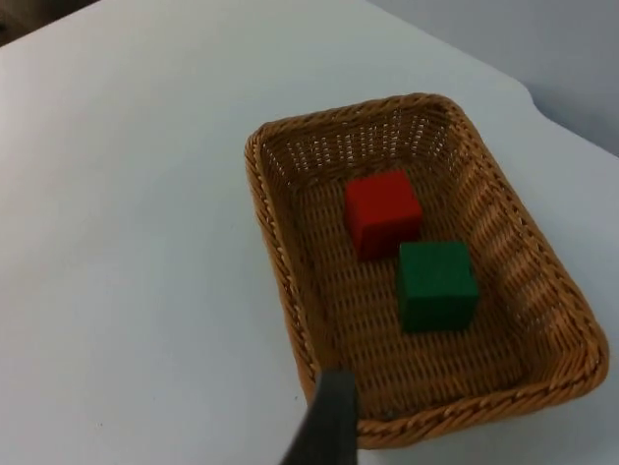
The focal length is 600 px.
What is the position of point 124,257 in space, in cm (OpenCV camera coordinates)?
(-16.0, 2.1, 51.8)

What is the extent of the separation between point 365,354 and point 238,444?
0.364 ft

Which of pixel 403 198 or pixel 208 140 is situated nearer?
pixel 403 198

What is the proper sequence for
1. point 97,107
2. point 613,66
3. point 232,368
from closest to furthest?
point 232,368 → point 613,66 → point 97,107

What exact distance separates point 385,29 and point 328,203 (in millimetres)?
291

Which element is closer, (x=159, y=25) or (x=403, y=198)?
(x=403, y=198)

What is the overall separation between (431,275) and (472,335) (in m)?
0.065

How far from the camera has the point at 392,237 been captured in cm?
47.1

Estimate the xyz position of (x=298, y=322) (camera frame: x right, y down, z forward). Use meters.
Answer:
(-0.008, 0.061, 0.403)

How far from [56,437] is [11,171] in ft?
0.940

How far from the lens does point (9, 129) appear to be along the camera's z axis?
0.627 metres

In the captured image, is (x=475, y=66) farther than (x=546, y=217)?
Yes

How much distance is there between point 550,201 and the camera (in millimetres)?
541

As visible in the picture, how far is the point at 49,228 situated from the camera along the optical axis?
0.542 metres

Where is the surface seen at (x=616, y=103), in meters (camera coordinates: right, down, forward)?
(0.290, -0.122, 0.576)

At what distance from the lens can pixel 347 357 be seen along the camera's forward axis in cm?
44.0

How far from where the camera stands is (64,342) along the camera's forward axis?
468mm

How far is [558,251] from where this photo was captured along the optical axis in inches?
19.95

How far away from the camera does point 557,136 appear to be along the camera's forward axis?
0.593m

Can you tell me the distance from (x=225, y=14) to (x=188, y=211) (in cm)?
31.9

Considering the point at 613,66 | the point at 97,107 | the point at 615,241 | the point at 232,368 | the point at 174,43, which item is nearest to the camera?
the point at 232,368

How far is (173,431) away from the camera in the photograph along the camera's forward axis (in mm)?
421

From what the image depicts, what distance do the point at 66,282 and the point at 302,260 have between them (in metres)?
0.200
